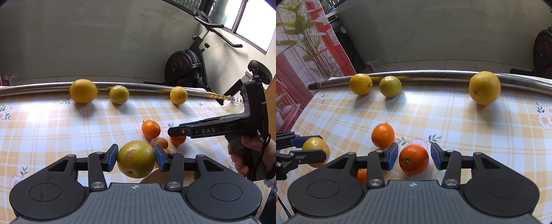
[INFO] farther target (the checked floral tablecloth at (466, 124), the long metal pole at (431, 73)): the long metal pole
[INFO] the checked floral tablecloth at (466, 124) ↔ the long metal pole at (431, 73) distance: 0.129 m
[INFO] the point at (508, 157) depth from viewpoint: 0.134 m
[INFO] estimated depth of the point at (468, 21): 0.819 m
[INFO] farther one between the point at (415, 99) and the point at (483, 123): the point at (415, 99)
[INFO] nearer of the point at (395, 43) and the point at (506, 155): the point at (506, 155)
